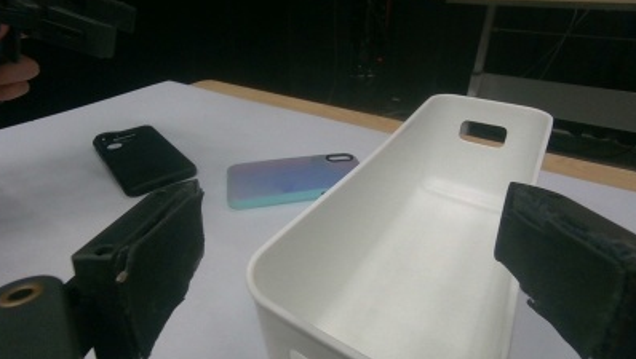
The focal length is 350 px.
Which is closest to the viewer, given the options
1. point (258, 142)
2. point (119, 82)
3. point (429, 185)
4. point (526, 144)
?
point (526, 144)

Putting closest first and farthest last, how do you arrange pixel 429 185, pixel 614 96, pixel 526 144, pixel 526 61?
pixel 526 144 < pixel 429 185 < pixel 614 96 < pixel 526 61

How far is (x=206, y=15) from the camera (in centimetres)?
149.7

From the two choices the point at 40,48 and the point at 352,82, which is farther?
the point at 352,82

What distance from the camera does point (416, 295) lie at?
0.800 feet

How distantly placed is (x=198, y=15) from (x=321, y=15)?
1.709 ft

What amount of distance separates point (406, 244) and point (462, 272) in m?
0.05

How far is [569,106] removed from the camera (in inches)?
57.87

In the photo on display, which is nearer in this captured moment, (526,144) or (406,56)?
(526,144)

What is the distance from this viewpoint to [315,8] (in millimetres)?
1433

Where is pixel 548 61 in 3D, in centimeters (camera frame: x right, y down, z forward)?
(104.9, -53.7, 157.6)

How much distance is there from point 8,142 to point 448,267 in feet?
1.86

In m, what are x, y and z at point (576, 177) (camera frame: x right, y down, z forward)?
(0.306, -0.002, 0.411)

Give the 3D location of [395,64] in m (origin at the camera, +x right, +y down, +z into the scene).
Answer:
(0.473, -0.702, 2.119)

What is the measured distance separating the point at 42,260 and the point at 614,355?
1.159 feet

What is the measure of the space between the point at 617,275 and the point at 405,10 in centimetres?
211.3

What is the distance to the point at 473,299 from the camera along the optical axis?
0.790 ft

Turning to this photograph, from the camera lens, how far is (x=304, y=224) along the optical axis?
17.3 cm

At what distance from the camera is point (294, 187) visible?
1.154 feet

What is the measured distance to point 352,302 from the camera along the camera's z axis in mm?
239

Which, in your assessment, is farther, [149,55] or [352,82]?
[352,82]

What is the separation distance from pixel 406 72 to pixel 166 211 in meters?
2.11

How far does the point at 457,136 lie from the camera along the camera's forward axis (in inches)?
13.21
